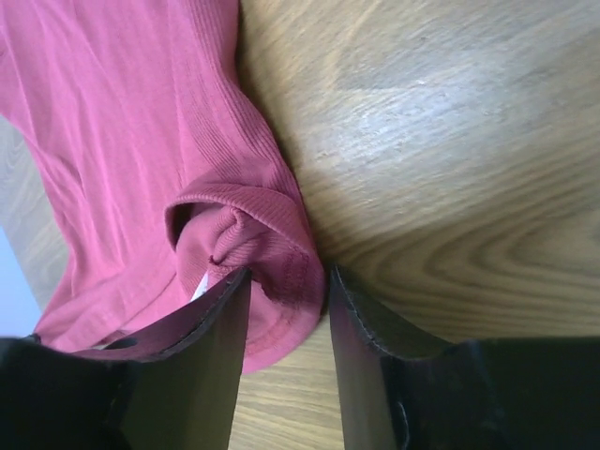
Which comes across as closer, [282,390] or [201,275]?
[201,275]

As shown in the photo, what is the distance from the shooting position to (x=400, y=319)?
90 mm

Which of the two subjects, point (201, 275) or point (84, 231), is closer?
point (201, 275)

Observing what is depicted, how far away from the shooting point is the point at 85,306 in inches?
12.98

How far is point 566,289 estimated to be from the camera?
0.324 feet

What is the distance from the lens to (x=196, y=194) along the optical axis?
6.00 inches

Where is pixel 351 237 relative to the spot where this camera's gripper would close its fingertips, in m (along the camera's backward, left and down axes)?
(0.009, -0.024, -0.015)

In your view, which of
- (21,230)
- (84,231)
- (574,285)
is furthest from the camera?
(21,230)

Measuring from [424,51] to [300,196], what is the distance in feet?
0.226

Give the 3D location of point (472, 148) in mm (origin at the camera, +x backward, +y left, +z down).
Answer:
(-103, -48, -22)

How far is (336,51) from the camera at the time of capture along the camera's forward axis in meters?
0.120

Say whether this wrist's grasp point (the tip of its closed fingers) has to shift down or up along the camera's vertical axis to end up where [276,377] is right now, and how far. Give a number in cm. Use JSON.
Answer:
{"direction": "down", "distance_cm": 6.4}

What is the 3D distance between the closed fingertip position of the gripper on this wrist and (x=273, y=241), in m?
0.015

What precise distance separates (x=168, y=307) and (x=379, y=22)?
209 mm

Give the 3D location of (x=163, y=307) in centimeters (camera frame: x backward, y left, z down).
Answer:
(-24.8, 9.3, 5.3)

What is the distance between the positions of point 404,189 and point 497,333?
0.175ft

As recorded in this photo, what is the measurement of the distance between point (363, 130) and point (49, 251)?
1.532 feet

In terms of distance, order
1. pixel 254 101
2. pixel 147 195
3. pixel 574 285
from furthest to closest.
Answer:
pixel 147 195
pixel 254 101
pixel 574 285

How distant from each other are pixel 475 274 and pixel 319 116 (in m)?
0.074

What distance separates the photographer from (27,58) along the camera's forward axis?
0.270m

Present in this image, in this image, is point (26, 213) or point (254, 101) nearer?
point (254, 101)

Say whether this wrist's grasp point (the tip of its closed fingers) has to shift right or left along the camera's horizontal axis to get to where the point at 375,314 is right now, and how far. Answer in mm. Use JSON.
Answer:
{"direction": "right", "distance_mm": 24}

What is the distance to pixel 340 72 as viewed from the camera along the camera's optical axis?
0.399 ft

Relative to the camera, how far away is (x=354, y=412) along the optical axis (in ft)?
0.271

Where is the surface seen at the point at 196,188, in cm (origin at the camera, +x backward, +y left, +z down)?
(-16.0, 4.5, -1.7)

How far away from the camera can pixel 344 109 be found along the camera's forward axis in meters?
0.125

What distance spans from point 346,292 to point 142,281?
193 mm
